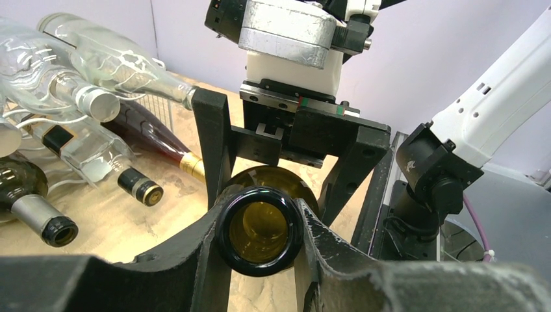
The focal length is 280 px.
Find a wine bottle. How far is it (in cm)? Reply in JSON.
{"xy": [43, 84], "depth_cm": 31.3}
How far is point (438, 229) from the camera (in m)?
0.383
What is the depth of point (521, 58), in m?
0.263
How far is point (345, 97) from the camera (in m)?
0.672
